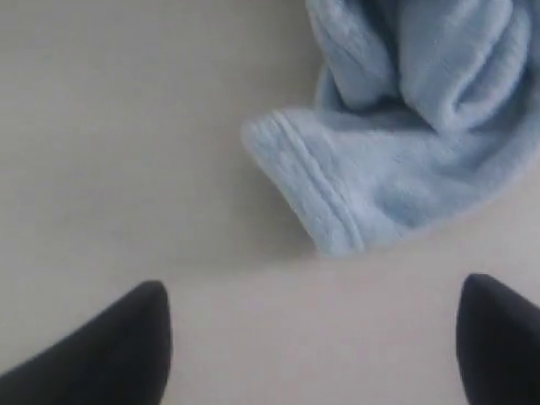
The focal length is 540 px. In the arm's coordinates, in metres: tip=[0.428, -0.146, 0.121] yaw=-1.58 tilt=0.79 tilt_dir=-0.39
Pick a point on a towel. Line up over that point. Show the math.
Towel: at (454, 54)
Going straight down, the gripper lands at: (210, 371)
Offset right in the picture ~ 0.101 m
Offset up in the picture ~ 0.149 m
Picture right, in the arm's axes = (cos(yaw), sin(yaw)) = (cos(-1.58), sin(-1.58)) = (-0.009, -1.000)
Picture up, in the arm's axes = (-sin(yaw), cos(yaw)) = (1.000, -0.009)
Move = offset right * picture right + offset up * picture up = 0.101 * (-0.009, -1.000) + 0.149 * (1.000, -0.009) = (0.148, -0.102) m
New position = tip + move = (0.428, -0.146) + (0.148, -0.102) = (0.576, -0.248) m
Distance to move = sqrt(0.148**2 + (-0.102)**2) = 0.180 m
Lined up before moving (within 0.02 m)? 0.180 >= 0.02, so no
